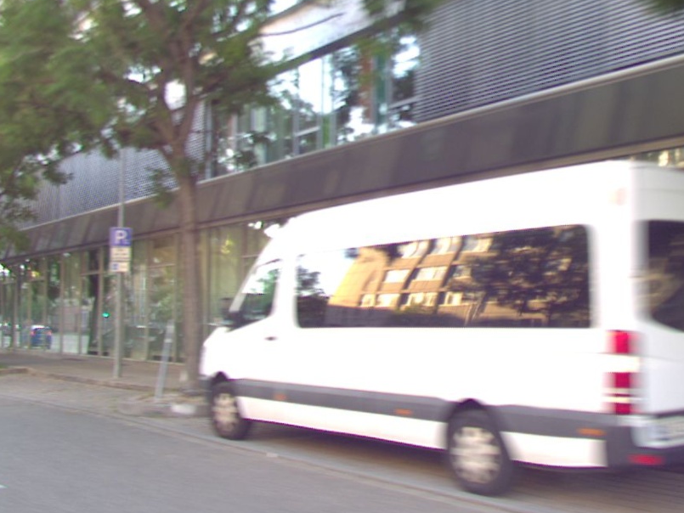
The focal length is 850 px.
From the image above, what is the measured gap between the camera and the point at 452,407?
698cm

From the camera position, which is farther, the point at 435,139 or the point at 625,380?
the point at 435,139

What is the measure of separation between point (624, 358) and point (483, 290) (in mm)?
1651

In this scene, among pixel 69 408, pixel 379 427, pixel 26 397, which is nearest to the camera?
pixel 379 427

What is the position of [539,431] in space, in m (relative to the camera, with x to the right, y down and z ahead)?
(1.48, 1.27, 6.16)

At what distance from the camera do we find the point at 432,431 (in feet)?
23.5

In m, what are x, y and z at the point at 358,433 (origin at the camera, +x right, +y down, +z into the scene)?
(0.18, 1.63, 7.96)

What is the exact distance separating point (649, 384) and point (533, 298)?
8.80 ft

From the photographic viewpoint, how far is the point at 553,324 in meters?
6.19

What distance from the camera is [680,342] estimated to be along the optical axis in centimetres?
578

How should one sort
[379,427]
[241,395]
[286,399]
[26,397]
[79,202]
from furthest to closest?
1. [79,202]
2. [26,397]
3. [241,395]
4. [286,399]
5. [379,427]

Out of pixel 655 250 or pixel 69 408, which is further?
pixel 69 408

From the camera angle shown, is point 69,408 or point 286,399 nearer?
point 286,399

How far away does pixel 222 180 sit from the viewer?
673 inches

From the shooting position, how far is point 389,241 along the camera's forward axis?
7893 mm

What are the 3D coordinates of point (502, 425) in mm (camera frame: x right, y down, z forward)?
(1280, 1305, 6554)

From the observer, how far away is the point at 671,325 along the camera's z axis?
18.8 feet

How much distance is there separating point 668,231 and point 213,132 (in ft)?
31.3

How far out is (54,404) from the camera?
50.0 feet

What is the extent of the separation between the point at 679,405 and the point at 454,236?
2344 millimetres

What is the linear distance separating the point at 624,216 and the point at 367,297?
312cm

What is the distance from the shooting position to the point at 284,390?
30.0ft

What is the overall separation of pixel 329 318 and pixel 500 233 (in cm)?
276
